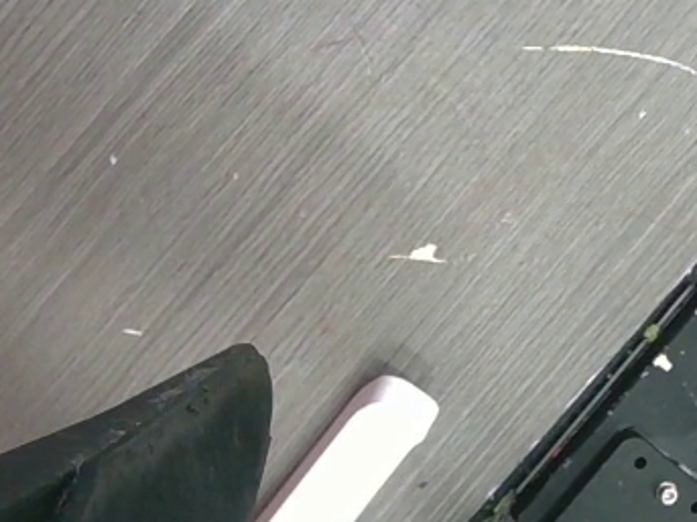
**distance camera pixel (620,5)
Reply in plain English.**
The photo places pixel (620,5) at a depth of 36.2 cm.

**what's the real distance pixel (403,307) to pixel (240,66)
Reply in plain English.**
Pixel (403,307) and pixel (240,66) sit about 11.9 cm from each other.

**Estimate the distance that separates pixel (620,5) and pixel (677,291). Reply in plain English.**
The Euclidean distance from pixel (620,5) to pixel (677,291) measures 13.3 cm.

